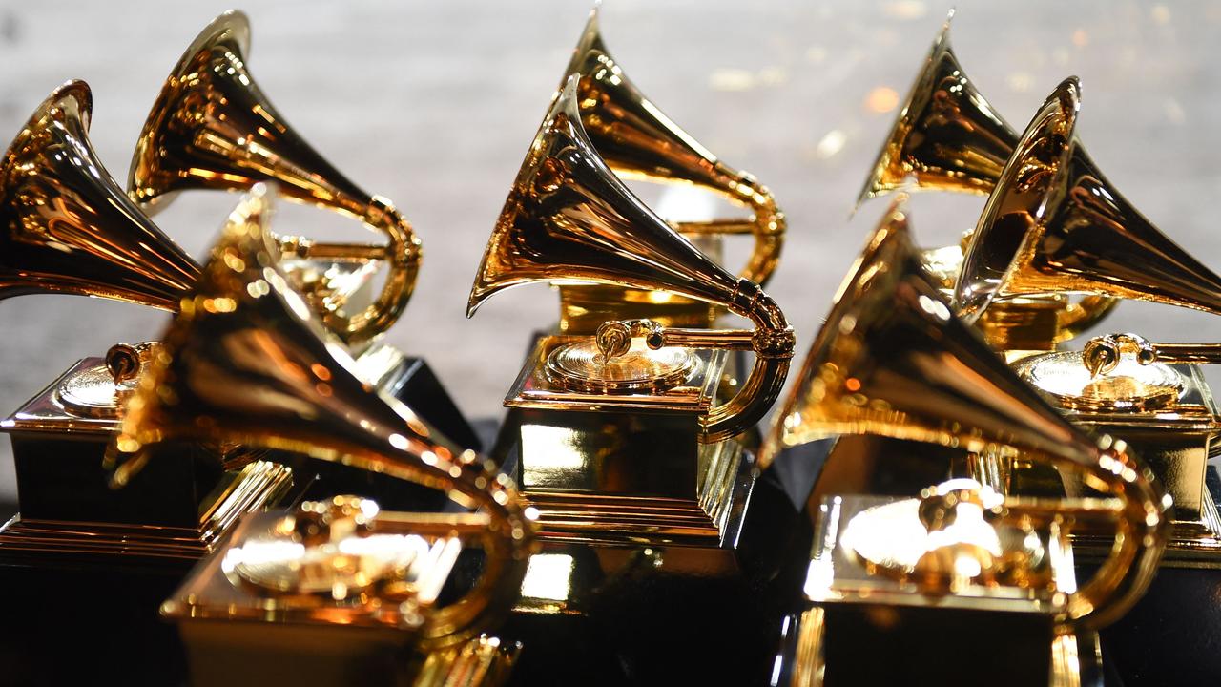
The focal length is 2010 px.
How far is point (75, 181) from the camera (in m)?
0.899
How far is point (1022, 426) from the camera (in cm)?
71.7
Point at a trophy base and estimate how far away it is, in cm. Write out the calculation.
Location: (335, 656)
Opposite edges: (188, 649), (510, 664)
Apparent size = √((510 - 188)² + (664 - 649)²) = 322 px
True size ≈ 11.5 cm
Distance = focal length × true size / apparent size = 2010 × 11.5 / 322 = 71.8 cm
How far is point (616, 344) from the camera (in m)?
0.883
